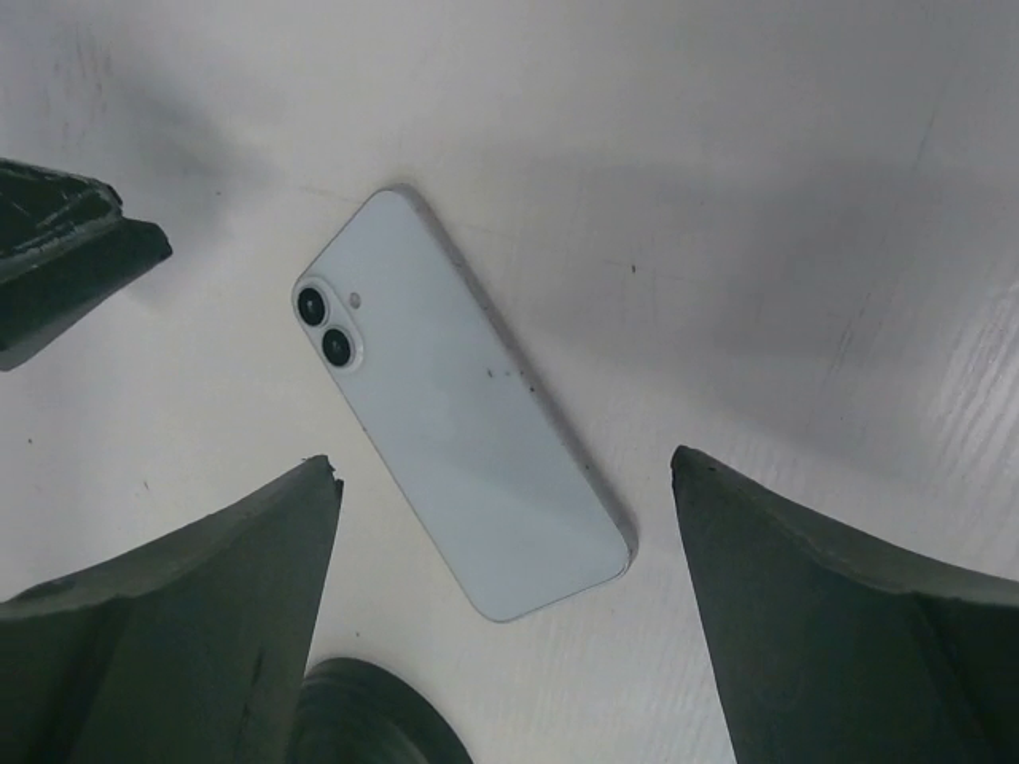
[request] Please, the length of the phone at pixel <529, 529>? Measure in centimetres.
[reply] ~15.1 cm
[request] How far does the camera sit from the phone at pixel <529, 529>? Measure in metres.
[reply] ~0.214 m
